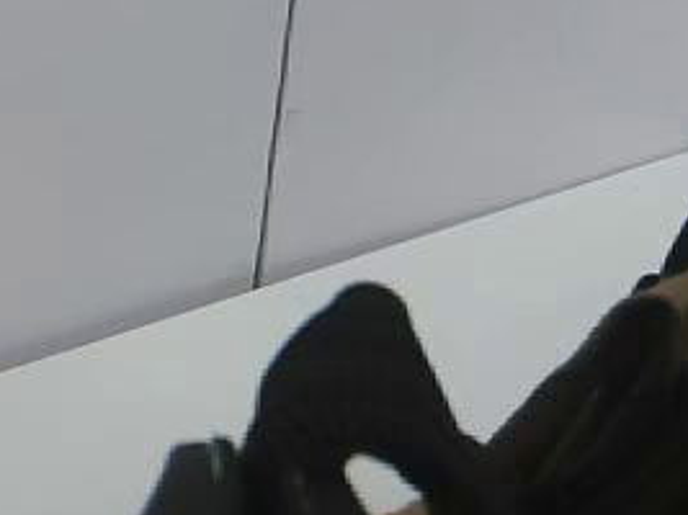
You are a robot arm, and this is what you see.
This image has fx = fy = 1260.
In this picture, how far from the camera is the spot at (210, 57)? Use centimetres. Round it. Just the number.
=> 50
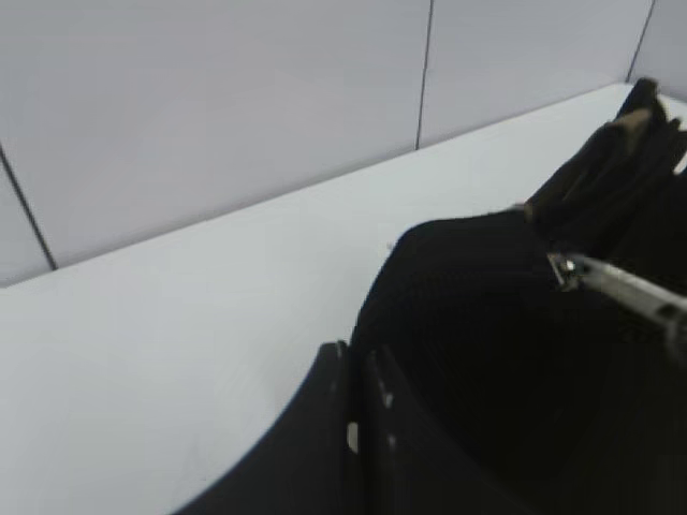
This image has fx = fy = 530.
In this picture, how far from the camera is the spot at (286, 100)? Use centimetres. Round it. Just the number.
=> 45
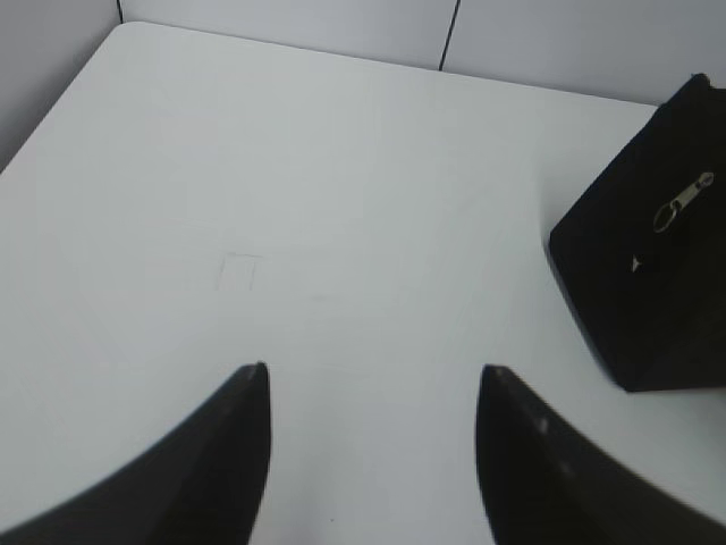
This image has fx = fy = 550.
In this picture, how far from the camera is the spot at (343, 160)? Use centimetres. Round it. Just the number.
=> 50
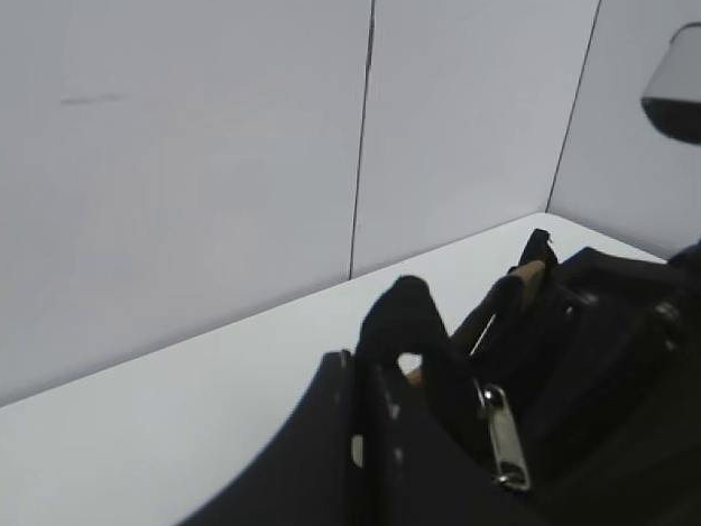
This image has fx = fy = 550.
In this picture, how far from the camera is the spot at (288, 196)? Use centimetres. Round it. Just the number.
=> 48
